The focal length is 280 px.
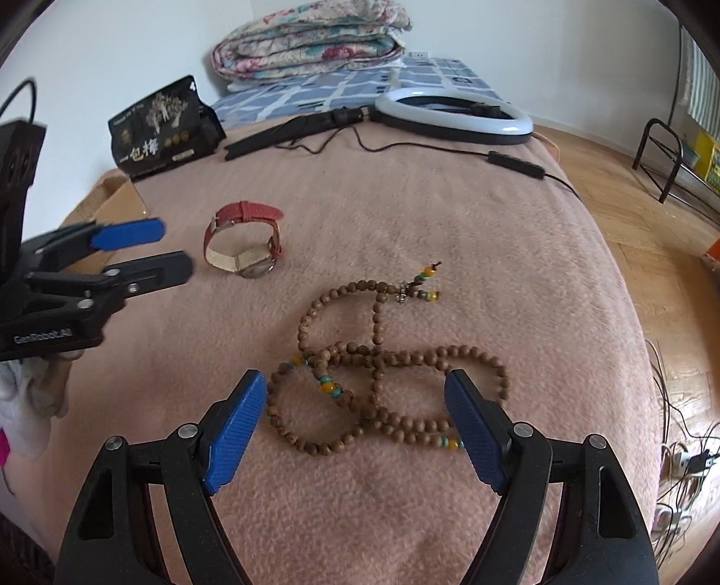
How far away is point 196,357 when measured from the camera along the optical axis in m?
0.163

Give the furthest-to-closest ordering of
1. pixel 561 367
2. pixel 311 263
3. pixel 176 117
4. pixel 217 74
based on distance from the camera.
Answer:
1. pixel 217 74
2. pixel 176 117
3. pixel 311 263
4. pixel 561 367

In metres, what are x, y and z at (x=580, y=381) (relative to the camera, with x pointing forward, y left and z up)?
(0.125, -0.132, -0.052)

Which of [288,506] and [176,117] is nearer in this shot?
[288,506]

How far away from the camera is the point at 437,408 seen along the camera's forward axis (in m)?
0.132

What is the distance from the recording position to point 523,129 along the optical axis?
29.2 cm

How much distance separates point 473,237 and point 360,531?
20.2 cm

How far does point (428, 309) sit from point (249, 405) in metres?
0.116

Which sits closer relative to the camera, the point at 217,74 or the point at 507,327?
the point at 507,327

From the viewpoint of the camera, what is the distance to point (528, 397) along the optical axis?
0.127 metres

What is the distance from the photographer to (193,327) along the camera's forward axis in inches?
7.02

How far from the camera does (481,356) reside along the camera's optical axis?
140 mm

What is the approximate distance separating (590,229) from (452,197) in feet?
0.472

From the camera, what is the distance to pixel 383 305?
0.559 feet

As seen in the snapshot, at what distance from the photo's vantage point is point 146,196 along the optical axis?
340mm

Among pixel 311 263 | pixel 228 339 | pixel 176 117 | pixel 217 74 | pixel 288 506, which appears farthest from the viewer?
pixel 217 74

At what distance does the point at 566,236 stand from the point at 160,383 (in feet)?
1.105

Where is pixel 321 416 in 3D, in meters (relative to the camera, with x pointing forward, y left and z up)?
(0.136, 0.020, -0.064)

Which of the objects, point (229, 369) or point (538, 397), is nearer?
point (538, 397)

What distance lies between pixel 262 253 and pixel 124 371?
0.495 ft

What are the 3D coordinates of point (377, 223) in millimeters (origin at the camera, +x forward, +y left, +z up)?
(219, -14, 54)

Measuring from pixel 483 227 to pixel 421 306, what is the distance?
0.093 meters

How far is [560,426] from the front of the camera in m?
0.114
